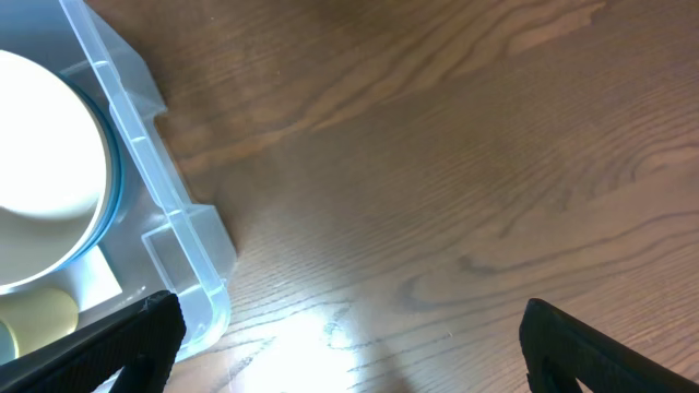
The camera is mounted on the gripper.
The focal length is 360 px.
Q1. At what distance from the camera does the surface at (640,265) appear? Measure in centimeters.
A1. about 38.9 centimeters

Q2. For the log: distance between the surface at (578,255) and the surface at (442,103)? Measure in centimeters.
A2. about 22.3 centimeters

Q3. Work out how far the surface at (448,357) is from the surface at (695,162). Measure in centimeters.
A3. about 34.6 centimeters

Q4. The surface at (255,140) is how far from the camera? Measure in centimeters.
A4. about 35.1 centimeters

